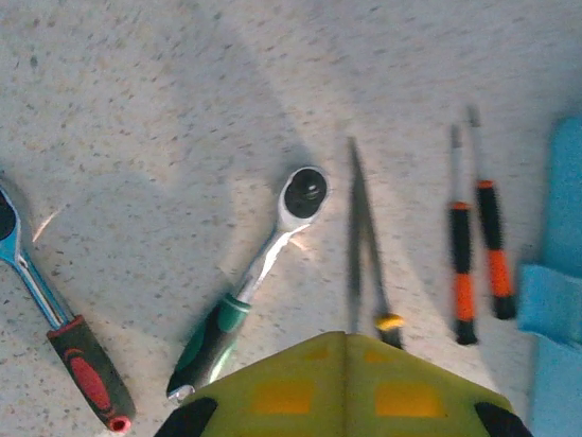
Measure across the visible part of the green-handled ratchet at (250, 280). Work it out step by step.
Real size ≈ 15.1 cm
Endpoints: (176, 400), (319, 170)
Size in the image = √((319 − 176)² + (400 − 170)²) = 271 px
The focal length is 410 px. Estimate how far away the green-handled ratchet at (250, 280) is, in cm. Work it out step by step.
Depth = focal length × real size / size in the image = 410 × 15.1 / 271 = 22.8 cm
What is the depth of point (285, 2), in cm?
23.5
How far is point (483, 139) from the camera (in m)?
0.274
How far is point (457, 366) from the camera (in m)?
0.286
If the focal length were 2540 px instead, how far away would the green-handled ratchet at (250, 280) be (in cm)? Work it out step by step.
Depth = focal length × real size / size in the image = 2540 × 15.1 / 271 = 141.5 cm
